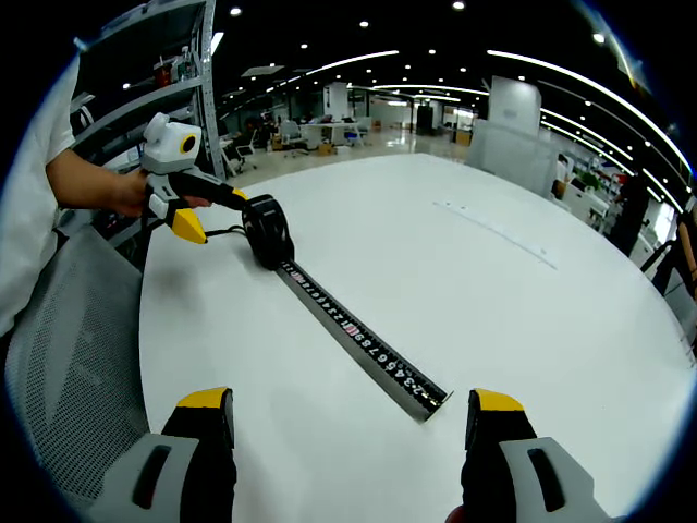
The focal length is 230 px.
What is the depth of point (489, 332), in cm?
19.6
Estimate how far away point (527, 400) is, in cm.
13.7
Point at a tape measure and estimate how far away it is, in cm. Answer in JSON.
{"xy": [407, 386], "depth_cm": 16.0}
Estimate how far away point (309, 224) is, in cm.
38.7
